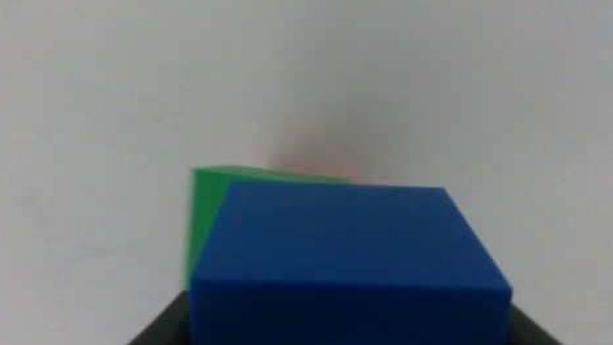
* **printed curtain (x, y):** Not visible
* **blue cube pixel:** <352, 298>
